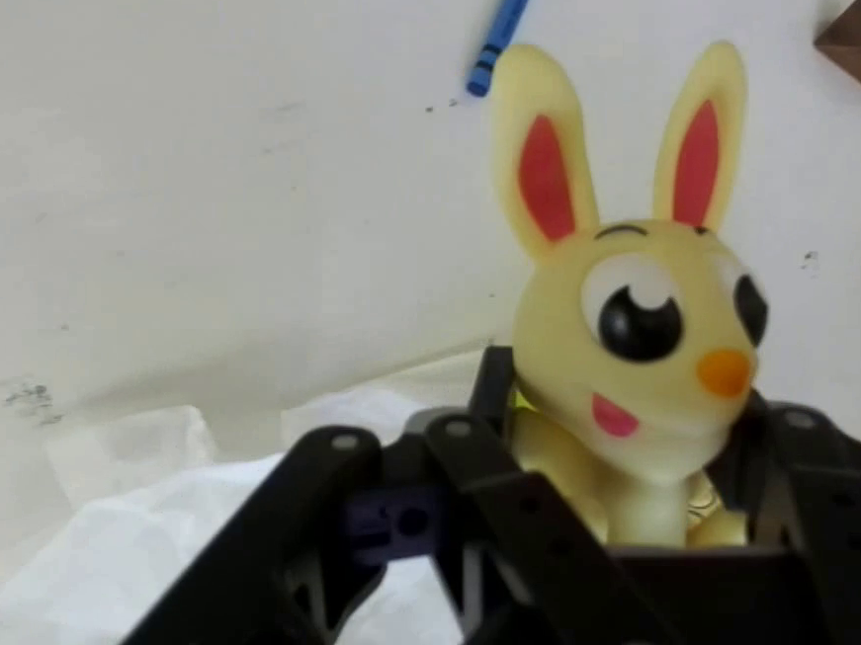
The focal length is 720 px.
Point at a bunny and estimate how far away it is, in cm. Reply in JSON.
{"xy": [643, 307], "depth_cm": 12.9}
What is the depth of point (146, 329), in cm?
20.4
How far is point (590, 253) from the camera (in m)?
0.14
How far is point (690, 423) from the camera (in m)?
0.13
